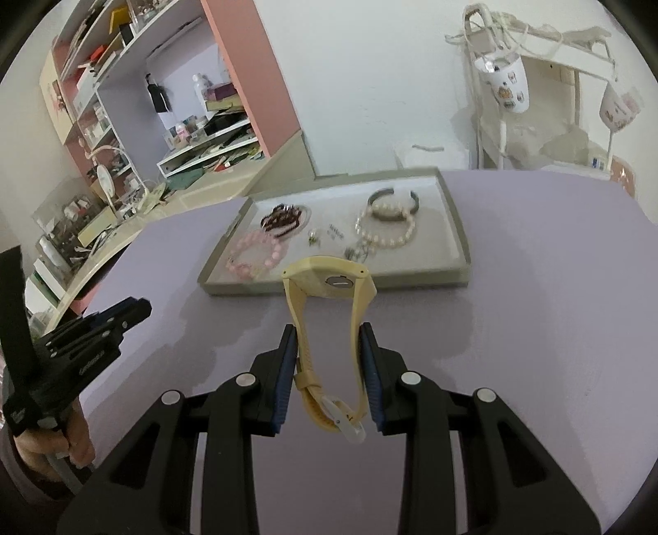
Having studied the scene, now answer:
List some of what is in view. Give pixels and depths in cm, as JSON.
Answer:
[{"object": "tray", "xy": [457, 231], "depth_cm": 24.0}, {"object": "yellow watch", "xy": [329, 284], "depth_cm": 13.8}]

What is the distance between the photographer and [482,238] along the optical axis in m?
0.239

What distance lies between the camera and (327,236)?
12.14 inches

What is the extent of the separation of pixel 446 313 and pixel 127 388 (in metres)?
0.382

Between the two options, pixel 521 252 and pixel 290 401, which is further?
pixel 521 252

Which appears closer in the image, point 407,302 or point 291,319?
point 407,302

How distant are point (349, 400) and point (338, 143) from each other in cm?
81.7

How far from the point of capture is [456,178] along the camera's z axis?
322 mm

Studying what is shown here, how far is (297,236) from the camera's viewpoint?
0.323 metres

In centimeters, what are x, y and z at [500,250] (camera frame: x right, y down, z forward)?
(18.0, -1.8, 22.1)

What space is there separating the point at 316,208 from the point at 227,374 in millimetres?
249

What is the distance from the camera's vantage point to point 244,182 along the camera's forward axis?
21.88 inches

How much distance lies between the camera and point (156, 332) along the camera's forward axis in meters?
0.277

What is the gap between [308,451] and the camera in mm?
150

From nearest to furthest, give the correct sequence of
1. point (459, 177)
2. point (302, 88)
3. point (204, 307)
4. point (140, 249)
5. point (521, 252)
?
point (521, 252) → point (204, 307) → point (459, 177) → point (140, 249) → point (302, 88)

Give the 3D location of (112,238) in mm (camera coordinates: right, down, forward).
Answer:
(-855, -117, 726)

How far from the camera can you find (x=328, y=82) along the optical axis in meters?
0.637

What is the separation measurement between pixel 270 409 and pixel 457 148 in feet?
2.831
